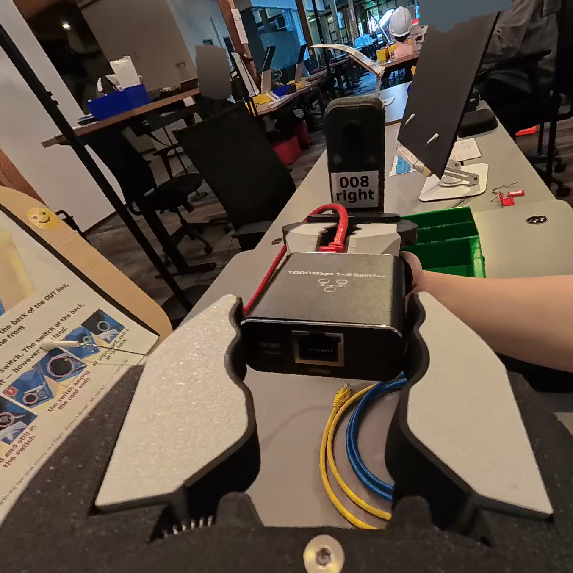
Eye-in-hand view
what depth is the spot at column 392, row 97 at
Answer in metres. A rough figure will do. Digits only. 2.32
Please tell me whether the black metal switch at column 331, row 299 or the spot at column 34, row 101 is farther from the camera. spot at column 34, row 101
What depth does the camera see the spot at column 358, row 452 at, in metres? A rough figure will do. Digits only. 0.34
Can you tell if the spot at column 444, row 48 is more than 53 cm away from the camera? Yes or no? yes
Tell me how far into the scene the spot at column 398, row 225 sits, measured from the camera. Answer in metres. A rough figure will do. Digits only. 0.23
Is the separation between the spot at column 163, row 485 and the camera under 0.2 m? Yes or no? yes
